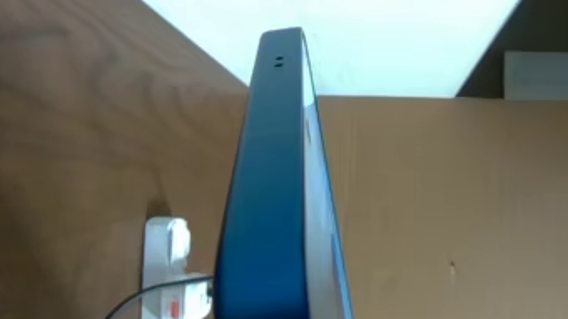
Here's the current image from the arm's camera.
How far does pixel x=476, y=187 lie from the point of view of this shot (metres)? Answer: Roughly 0.906 metres.
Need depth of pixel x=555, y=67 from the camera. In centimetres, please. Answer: Roughly 105.7 centimetres.
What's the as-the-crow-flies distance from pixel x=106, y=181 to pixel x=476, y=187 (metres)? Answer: Roughly 0.640 metres.
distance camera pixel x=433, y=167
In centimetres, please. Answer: Roughly 92.6 centimetres.
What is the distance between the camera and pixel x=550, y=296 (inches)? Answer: Roughly 34.0 inches.
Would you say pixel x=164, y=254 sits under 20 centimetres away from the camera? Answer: No.
